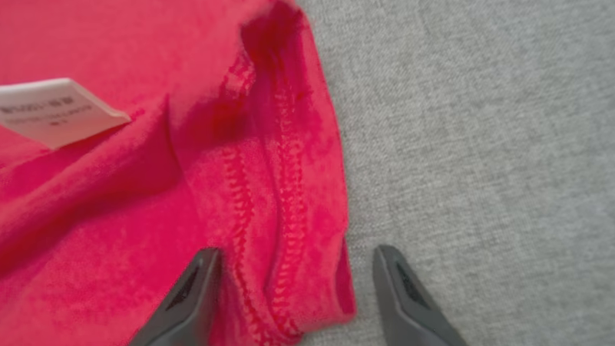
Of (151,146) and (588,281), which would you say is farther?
(151,146)

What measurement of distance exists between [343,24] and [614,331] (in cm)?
10.2

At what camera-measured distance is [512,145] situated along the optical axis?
9.3 centimetres

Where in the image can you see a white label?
[45,110]

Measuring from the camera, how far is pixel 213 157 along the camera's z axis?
10.5 centimetres

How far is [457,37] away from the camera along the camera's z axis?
0.108 metres

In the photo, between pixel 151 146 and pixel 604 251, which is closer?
pixel 604 251

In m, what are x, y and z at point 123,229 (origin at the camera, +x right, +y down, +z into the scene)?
(-0.054, 0.017, 0.108)

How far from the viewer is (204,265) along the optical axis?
91mm

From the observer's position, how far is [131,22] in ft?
0.464

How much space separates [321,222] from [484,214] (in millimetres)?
38

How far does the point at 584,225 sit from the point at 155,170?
0.348 ft

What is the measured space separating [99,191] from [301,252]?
0.060m

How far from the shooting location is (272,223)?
0.100 metres

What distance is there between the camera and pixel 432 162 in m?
0.096

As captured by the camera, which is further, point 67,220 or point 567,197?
point 67,220

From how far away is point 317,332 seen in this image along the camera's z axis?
89 millimetres

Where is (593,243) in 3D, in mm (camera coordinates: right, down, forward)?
(61, 15, 83)
